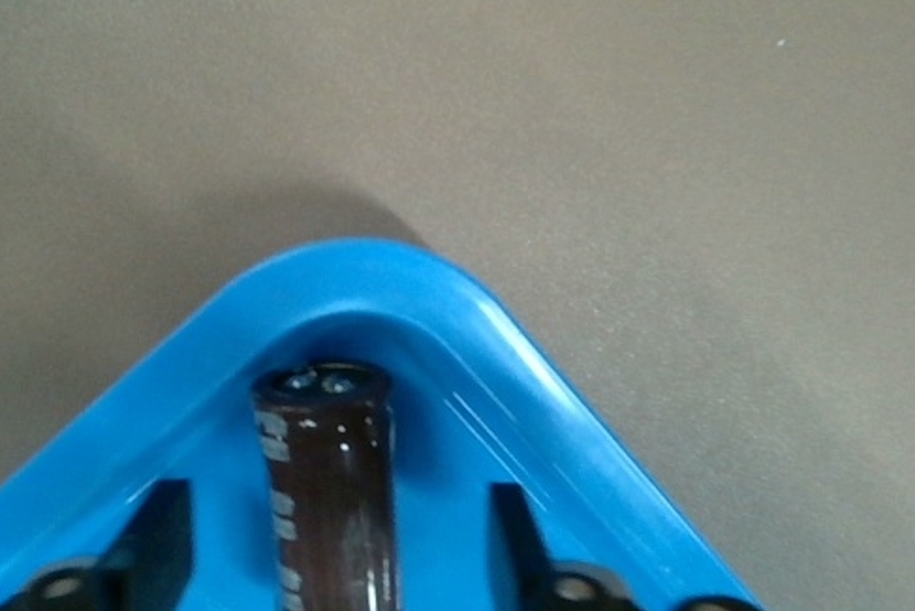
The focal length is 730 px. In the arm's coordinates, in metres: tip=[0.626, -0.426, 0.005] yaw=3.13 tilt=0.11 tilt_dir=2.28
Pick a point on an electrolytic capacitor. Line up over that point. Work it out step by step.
Electrolytic capacitor: pixel (333, 531)
Going straight down, the gripper lands at: (337, 539)
Gap right in the image ~ 0.000 m
Gap up in the image ~ 0.015 m
Image right, in the arm's axes = (cos(yaw), sin(yaw)) = (cos(3.13), sin(3.13)) = (-1.000, 0.012)
Image up, in the arm's axes = (-sin(yaw), cos(yaw)) = (-0.012, -1.000)
Move = gap right * image right + gap up * image up = 0.000 * (-1.000, 0.012) + 0.015 * (-0.012, -1.000) = (0.000, -0.015) m
New position = tip + move = (0.626, -0.426) + (0.000, -0.015) = (0.626, -0.441) m
Length of the move = sqrt(0.000**2 + (-0.015)**2) = 0.015 m
Lined up to begin with (within 0.02 m)? 0.015 < 0.02, so yes
